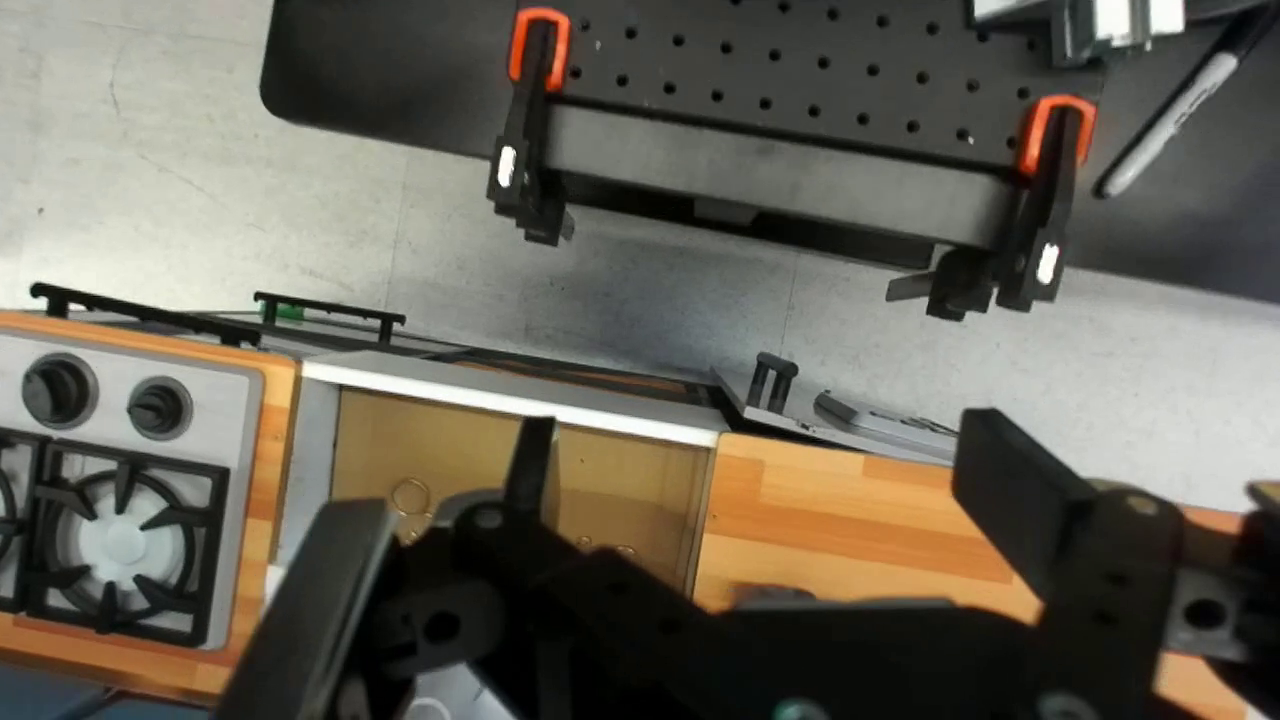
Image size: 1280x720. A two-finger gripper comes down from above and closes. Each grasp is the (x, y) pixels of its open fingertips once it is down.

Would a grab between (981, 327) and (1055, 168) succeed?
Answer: No

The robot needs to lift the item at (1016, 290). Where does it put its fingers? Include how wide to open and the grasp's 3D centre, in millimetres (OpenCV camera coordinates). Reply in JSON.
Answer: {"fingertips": [[970, 221], [1101, 192]], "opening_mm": 65, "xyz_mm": [200, -80, 375]}

